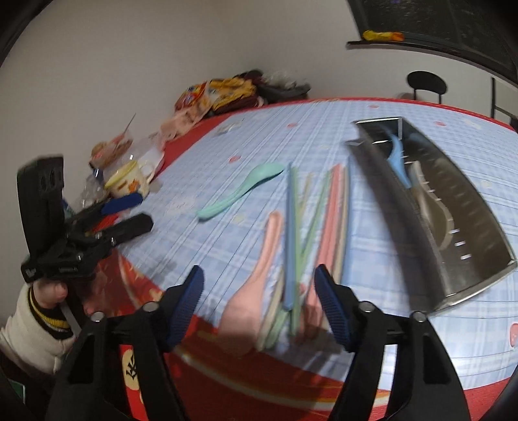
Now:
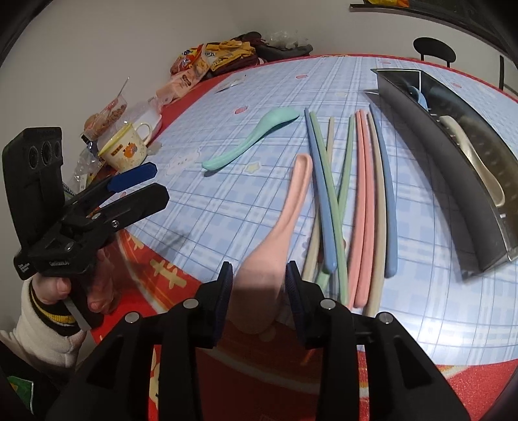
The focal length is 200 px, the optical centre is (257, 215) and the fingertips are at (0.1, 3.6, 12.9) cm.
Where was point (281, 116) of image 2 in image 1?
[267, 171]
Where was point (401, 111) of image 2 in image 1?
[376, 164]
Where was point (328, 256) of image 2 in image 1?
[287, 297]
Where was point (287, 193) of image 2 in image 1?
[263, 244]
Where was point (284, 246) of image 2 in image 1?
[259, 288]
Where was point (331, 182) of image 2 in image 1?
[298, 236]
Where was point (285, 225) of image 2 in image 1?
[260, 272]
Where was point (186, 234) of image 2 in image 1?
[181, 271]
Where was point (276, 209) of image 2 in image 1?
[254, 257]
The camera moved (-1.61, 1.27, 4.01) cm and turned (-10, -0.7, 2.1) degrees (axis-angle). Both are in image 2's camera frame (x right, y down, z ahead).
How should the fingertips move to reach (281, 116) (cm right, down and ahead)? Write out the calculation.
Same point in image 1: (267, 171)
Lens distortion: too large to triangulate
Depth by eye ≈ 23.2 cm
Right of the camera ≈ 3.1 cm
Down from the camera ≈ -12.7 cm
From the fingertips = (right, down, depth) - fingertips = (3.1, -12.7, 23.2) - (0.1, 3.6, 12.9) = (3.0, -16.3, 10.3) cm
Between the fingers? no
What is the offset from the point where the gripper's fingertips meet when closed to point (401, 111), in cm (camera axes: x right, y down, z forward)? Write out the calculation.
Same point in image 1: (376, 164)
Lens distortion: too large to triangulate
Depth by eye ≈ 16.7 cm
Right of the camera ≈ 17.1 cm
Down from the camera ≈ -12.4 cm
From the fingertips = (right, down, depth) - fingertips = (17.1, -12.4, 16.7) - (0.1, 3.6, 12.9) = (17.0, -16.0, 3.8) cm
Between the fingers? no
